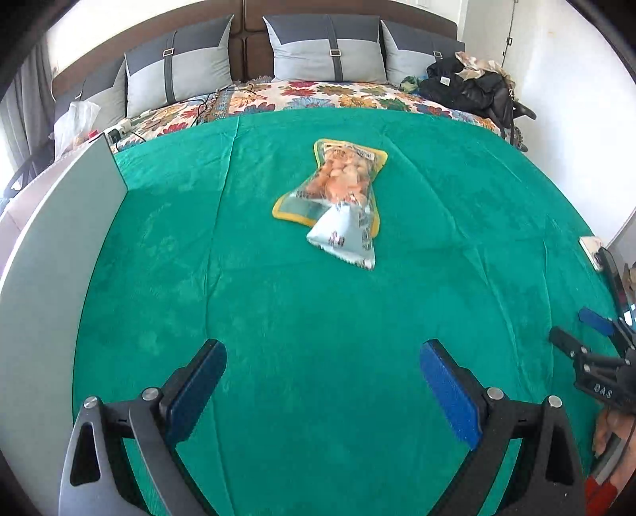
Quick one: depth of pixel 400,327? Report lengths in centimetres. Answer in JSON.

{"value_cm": 16.4}

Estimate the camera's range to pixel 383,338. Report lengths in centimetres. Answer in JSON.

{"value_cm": 15.9}

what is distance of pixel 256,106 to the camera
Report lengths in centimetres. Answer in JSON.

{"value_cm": 62.1}

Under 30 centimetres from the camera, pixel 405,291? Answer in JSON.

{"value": true}

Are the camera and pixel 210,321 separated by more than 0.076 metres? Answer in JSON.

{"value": true}

